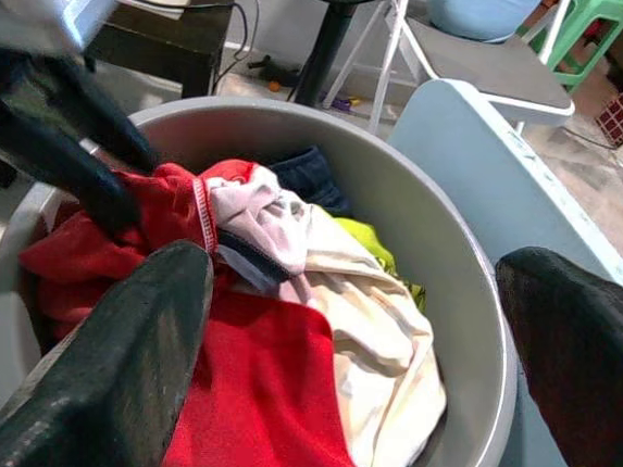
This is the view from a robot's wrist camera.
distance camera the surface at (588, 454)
7.3 cm
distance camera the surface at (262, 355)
26.3 cm
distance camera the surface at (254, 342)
26.7 cm
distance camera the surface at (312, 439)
24.4 cm
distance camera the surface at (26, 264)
24.3 cm
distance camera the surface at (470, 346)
34.2 cm
